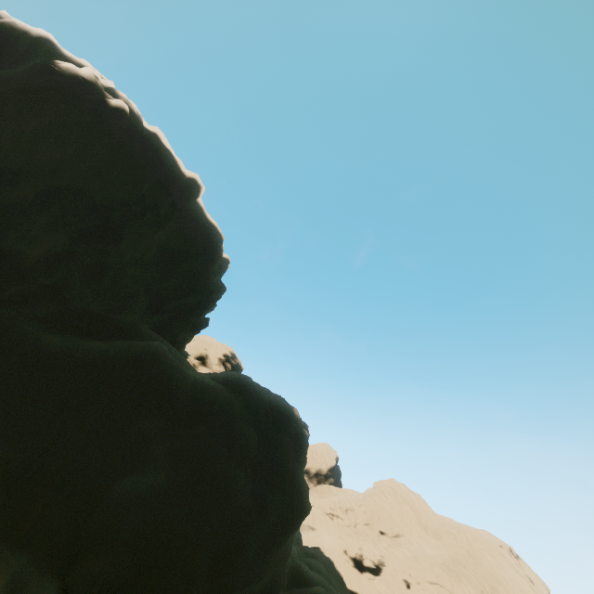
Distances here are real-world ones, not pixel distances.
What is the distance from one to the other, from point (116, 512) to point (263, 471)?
29.4ft

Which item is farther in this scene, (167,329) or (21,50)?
(167,329)

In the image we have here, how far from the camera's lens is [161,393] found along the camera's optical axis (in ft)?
70.9

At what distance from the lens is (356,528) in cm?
6372

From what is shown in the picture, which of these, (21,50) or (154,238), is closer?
(21,50)

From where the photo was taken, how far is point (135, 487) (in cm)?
1655

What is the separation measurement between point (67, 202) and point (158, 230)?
8.46 meters

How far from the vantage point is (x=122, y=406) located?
19547 millimetres

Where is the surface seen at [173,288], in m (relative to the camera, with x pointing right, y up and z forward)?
(-13.81, 0.98, 33.09)

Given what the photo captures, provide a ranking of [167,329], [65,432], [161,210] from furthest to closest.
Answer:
[167,329]
[161,210]
[65,432]

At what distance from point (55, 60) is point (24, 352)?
66.7 ft

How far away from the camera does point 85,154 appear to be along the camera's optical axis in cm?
2222

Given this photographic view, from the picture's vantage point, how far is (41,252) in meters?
22.4

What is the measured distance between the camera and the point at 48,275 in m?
22.4

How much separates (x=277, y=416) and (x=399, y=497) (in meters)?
61.6

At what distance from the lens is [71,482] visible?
16.0 metres

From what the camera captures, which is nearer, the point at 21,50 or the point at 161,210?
the point at 21,50

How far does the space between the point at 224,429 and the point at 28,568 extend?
11117 mm

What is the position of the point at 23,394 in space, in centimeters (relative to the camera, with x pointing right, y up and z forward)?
(-1513, -542, 1644)

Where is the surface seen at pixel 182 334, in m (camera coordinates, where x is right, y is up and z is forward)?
(-13.64, -4.47, 35.34)

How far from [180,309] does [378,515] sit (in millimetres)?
63630

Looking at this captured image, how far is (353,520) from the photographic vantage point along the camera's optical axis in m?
65.0

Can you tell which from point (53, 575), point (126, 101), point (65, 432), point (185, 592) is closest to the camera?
point (53, 575)
